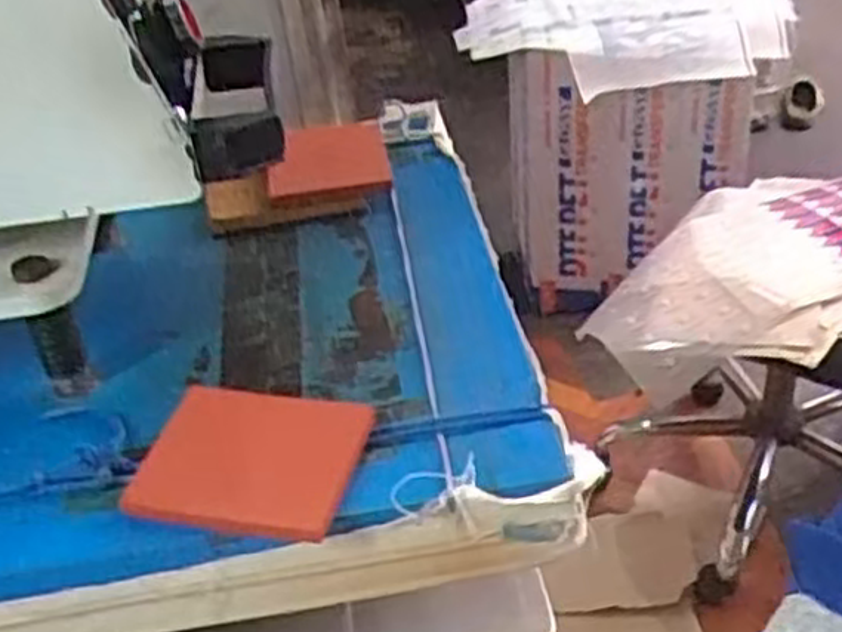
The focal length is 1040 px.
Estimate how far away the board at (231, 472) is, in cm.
45.4
